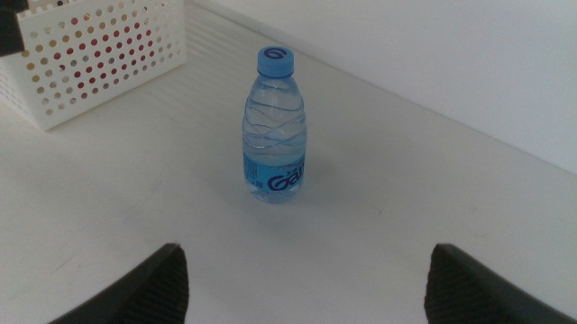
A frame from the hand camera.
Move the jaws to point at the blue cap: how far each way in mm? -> Slide 19 mm left and 26 mm up.
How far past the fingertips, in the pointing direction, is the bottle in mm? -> 257 mm forward.
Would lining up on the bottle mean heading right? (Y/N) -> N
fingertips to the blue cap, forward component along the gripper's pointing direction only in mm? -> 246 mm from the fingertips.
